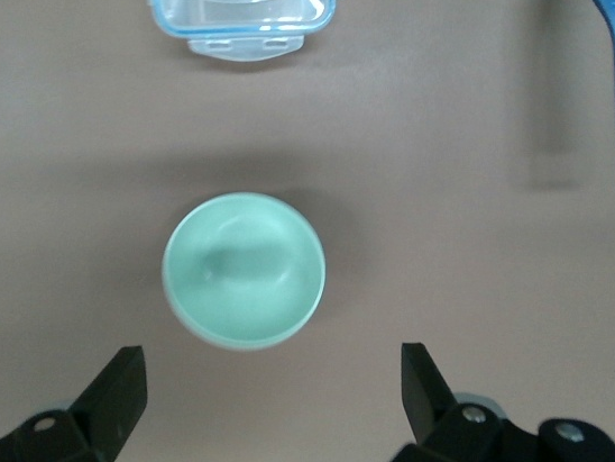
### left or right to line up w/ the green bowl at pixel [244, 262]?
Left.

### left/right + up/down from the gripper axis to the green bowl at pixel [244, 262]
Left: 40 millimetres, down: 30 millimetres.

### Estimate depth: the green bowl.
About 398 millimetres.

